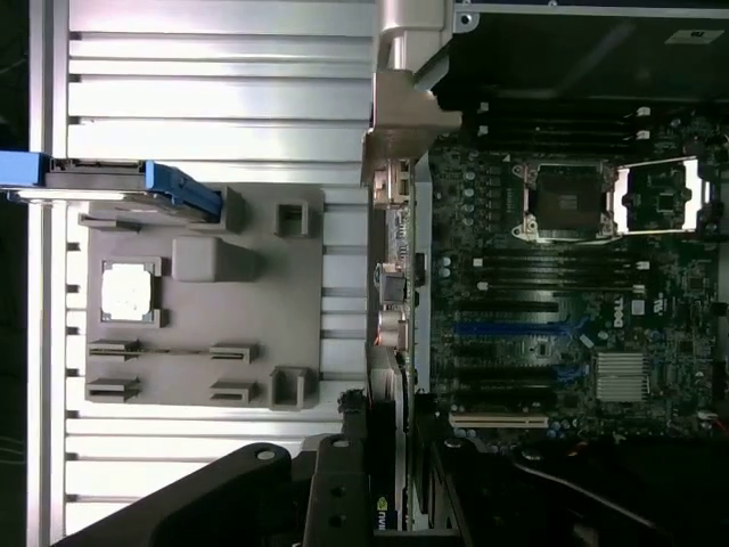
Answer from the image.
Let me know the depth of pixel (562, 22). Reply in plain English.
Close to 270 mm.

distance camera pixel (402, 362)
Reply in plain English.
Its depth is about 151 mm.

Any idea how far pixel (68, 207) is from pixel (40, 506)? Reply in plain English.
The distance is about 286 mm.

